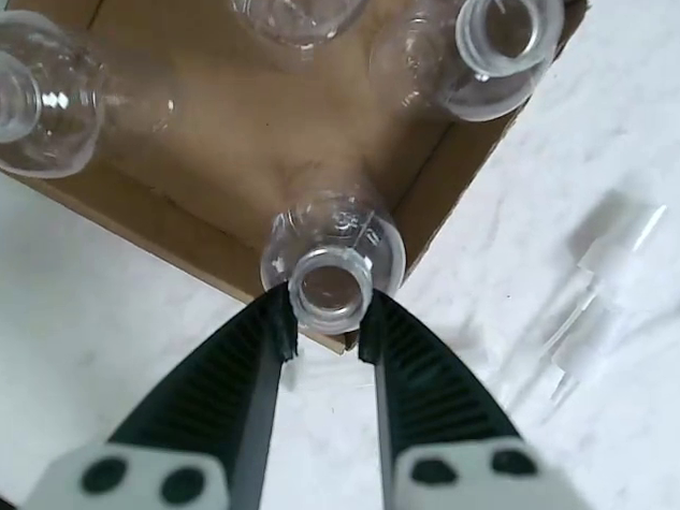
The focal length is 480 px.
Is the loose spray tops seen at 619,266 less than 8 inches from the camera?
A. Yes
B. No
B. No
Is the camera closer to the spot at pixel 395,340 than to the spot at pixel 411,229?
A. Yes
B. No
A. Yes
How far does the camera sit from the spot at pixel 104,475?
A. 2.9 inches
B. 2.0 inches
A. 2.9 inches
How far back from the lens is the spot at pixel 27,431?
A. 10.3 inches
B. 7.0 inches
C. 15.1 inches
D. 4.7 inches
A. 10.3 inches
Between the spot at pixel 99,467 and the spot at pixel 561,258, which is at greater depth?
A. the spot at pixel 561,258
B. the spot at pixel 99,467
A. the spot at pixel 561,258
